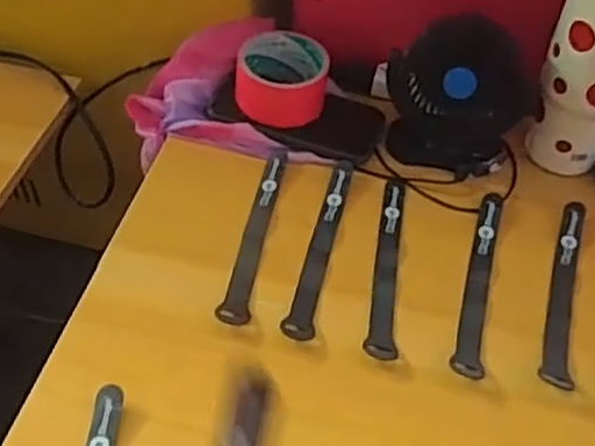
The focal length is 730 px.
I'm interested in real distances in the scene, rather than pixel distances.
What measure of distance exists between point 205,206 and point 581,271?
331 millimetres

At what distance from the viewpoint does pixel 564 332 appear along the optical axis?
57.9 centimetres

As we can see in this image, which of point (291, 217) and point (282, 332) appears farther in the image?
point (291, 217)

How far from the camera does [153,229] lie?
2.059 feet

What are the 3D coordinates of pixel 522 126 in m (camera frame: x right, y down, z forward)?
(0.220, -0.095, 0.714)

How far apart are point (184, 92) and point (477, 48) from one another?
29.0 centimetres

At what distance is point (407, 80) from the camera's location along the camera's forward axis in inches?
26.07

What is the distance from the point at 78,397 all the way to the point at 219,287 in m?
0.14

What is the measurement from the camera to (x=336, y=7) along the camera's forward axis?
2.411 ft

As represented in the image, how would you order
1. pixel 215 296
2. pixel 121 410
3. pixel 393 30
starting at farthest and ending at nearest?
pixel 393 30 > pixel 215 296 > pixel 121 410

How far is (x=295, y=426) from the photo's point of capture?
520 millimetres

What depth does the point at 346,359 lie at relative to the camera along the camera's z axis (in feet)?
1.83

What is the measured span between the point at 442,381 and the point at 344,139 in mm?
257

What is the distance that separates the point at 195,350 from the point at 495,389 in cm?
22.6

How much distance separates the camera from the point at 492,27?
0.61 m

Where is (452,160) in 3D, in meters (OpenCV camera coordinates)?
(0.146, -0.059, 0.688)

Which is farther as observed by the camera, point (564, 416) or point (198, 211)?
point (198, 211)

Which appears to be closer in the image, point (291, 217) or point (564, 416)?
point (564, 416)

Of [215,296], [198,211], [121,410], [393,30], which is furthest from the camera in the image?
[393,30]

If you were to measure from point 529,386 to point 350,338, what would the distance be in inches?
5.42

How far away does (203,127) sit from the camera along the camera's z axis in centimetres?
69.9

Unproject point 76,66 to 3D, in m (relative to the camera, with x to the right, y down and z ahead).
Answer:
(-0.311, -0.219, 1.031)

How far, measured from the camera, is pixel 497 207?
65.7 centimetres
